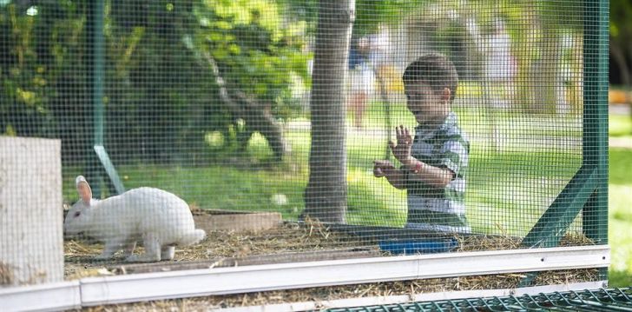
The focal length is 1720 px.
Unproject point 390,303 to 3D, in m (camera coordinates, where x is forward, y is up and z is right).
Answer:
(6.36, -0.55, 0.27)

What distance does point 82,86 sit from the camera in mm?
12328

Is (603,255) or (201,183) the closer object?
(603,255)

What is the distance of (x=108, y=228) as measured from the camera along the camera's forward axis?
700 centimetres

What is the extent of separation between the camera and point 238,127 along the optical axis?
39.1ft

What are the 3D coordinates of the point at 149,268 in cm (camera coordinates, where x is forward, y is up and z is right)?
(579, -38, -56)

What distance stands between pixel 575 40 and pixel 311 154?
1.97m

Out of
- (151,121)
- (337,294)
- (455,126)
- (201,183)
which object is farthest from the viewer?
(151,121)

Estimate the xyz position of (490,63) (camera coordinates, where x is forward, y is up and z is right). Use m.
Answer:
(7.20, 0.38, 0.73)

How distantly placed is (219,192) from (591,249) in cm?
390

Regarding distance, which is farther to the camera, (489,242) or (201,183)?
(201,183)

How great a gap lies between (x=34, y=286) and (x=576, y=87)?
2846 mm

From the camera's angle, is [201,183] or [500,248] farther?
[201,183]

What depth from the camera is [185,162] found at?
38.7 feet

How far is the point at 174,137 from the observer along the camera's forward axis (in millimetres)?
12734

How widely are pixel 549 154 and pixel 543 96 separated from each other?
25 centimetres

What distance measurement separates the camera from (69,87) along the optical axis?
12.9 meters

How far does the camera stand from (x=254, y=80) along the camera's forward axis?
38.9 ft

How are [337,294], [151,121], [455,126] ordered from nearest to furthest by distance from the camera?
[337,294], [455,126], [151,121]

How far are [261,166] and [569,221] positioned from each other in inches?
157

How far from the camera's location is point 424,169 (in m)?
7.49

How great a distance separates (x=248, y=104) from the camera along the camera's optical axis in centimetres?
1173

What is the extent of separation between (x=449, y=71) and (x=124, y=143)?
4.69 m
